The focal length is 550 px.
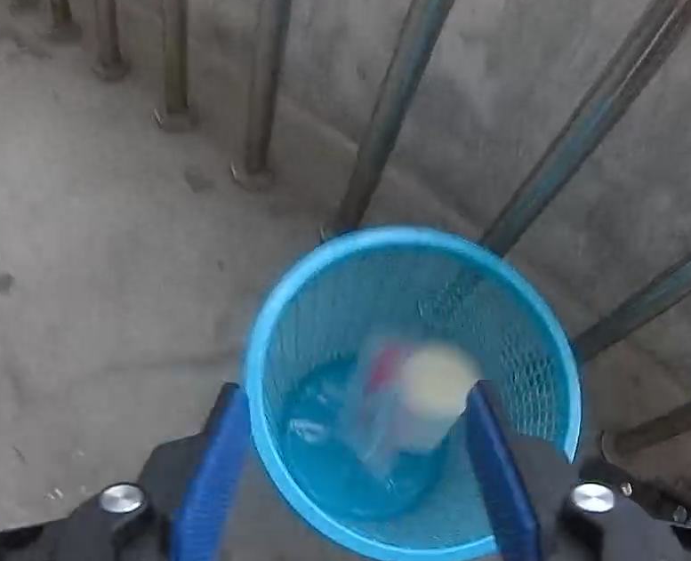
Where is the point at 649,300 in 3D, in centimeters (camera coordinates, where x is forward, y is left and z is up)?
(43.6, -27.2, -2.0)

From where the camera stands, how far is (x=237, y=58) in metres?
0.761

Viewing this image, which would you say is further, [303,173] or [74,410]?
[303,173]

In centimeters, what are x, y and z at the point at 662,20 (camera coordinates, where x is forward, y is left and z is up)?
(28.2, -20.5, 16.8)

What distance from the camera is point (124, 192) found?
649 mm

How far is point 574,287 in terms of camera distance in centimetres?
66.9

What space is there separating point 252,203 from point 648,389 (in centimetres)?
58.2

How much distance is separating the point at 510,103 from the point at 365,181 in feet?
0.589

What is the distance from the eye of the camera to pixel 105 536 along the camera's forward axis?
7.0 cm

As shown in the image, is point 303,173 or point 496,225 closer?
point 496,225

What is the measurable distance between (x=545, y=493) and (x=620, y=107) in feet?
1.134

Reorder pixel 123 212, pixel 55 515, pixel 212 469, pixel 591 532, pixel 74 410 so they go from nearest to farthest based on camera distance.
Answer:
pixel 591 532 → pixel 212 469 → pixel 55 515 → pixel 74 410 → pixel 123 212

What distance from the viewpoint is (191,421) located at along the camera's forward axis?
0.541 meters

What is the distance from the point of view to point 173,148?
694 mm

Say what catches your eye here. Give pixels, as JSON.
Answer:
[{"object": "blue mesh trash basket", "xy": [277, 319]}, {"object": "white paper cup", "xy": [433, 386]}]

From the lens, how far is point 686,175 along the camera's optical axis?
469 mm

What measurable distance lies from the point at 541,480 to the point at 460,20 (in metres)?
0.528

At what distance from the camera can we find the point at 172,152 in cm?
69.0
